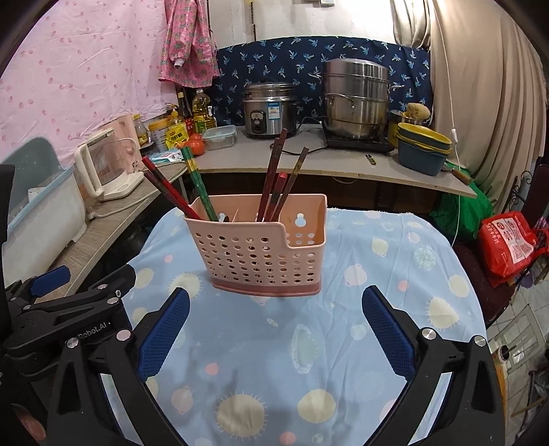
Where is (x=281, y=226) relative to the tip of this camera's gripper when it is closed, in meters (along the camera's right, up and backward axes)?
(0.005, 0.042, -0.112)

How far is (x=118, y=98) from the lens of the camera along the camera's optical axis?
1.994 ft

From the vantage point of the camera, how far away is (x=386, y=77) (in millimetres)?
560

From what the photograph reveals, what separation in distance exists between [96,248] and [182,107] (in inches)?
34.46

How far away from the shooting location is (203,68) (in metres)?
0.850

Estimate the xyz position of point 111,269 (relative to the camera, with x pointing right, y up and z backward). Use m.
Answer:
(-0.604, -0.143, -0.596)

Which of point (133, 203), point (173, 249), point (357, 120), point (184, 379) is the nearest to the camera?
point (184, 379)

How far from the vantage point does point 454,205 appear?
25.88 inches

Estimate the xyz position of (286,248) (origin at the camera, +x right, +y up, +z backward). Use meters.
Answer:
(0.013, -0.023, -0.265)

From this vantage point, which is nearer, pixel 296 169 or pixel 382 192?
pixel 296 169

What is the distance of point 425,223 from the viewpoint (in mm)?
441

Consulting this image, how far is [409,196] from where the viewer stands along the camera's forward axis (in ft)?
2.356

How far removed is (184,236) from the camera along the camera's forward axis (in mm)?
451

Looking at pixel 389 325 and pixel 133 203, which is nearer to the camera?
pixel 389 325

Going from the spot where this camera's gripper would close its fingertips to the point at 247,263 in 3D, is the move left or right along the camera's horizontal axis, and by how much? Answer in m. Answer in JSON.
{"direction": "left", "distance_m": 0.041}

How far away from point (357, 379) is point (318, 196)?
0.253m

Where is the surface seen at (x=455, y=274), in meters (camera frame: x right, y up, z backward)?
(0.348, -0.085, -0.296)

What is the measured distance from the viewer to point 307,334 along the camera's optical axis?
0.900 feet

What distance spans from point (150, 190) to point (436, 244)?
2.451 feet

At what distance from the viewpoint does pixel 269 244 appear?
0.263 meters

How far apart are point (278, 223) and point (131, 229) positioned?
23.97 inches

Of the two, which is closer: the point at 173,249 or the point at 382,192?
the point at 173,249

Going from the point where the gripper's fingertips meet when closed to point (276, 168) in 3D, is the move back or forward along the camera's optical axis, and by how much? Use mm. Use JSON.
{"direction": "forward", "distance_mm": 138}

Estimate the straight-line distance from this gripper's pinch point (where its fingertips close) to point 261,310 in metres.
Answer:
0.204

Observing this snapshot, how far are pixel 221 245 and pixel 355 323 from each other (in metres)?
0.223

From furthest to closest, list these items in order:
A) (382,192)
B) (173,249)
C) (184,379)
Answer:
1. (382,192)
2. (173,249)
3. (184,379)

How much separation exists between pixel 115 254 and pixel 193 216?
20.93 inches
